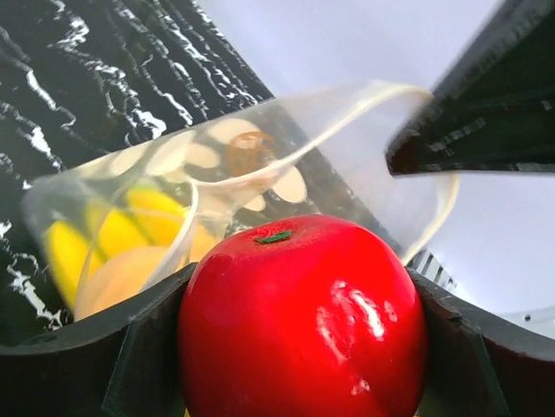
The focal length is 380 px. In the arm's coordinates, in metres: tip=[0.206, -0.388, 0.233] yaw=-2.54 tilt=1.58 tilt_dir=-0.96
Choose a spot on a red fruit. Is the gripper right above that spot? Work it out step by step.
Red fruit: at (302, 333)
Where the gripper would land: (130, 407)
Offset right in the image ~ -0.028 m, ignoring height (the point only appears right of the landing spot because of the viewpoint)
Offset up in the image ~ -0.046 m, ignoring height (the point only appears above the landing spot because of the viewpoint)
Image right, in the arm's axes = (cos(yaw), sin(yaw)) = (cos(-2.54), sin(-2.54)) = (-0.824, -0.566)
Image up, in the arm's axes = (-sin(yaw), cos(yaw)) = (0.566, -0.824)
Move = offset right * image right + offset up * image up = -0.028 * (-0.824, -0.566) + (-0.046) * (0.566, -0.824) = (-0.003, 0.054) m
Goal = tip + move = (0.206, -0.388) + (-0.003, 0.054) = (0.203, -0.334) m
Length of the move = sqrt((-0.003)**2 + 0.054**2) = 0.054 m
Lined up (within 0.02 m)? 0.054 >= 0.02, so no
